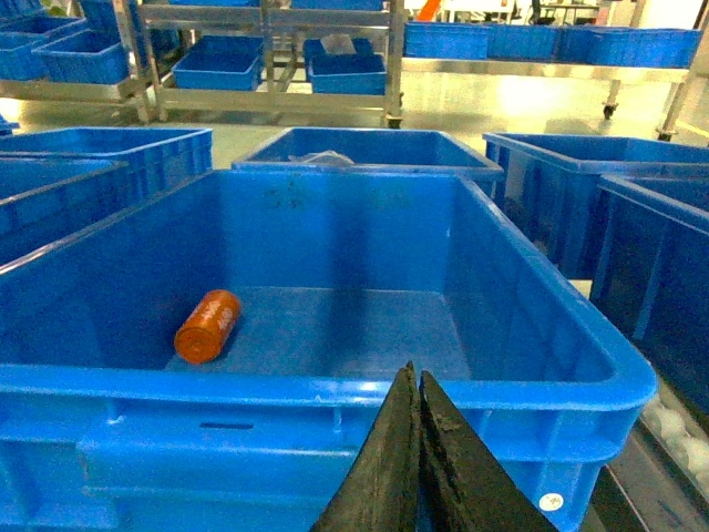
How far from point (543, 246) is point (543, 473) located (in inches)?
22.87

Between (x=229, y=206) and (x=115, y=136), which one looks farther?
(x=115, y=136)

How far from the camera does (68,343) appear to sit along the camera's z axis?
0.961 feet

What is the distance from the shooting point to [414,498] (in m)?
0.07

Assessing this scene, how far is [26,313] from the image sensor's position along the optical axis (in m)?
0.26

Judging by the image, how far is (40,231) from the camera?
0.42m

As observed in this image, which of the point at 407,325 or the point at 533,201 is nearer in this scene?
the point at 407,325

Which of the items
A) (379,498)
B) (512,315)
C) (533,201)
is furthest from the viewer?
(533,201)

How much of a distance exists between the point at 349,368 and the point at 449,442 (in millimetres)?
374

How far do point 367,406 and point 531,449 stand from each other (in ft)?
0.22

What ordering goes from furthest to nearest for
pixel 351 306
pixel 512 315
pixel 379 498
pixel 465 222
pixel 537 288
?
pixel 351 306, pixel 465 222, pixel 512 315, pixel 537 288, pixel 379 498

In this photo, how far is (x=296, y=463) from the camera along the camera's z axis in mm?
158

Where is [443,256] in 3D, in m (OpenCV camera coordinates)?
(0.104, -0.025, 0.569)

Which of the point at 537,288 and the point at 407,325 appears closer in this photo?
the point at 537,288

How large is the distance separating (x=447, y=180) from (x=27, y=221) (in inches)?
17.01

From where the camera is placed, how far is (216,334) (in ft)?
1.42

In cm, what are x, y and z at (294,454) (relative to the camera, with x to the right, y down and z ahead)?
(-2.4, 6.3, 15.7)

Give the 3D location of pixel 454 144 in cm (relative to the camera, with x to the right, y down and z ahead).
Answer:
(17.0, -24.3, 81.9)

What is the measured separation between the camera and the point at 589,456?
6.50 inches

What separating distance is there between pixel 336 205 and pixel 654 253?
355 mm

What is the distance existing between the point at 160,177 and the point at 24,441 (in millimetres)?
652

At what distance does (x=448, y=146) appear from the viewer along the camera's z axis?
871 mm

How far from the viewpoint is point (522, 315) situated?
0.29 meters
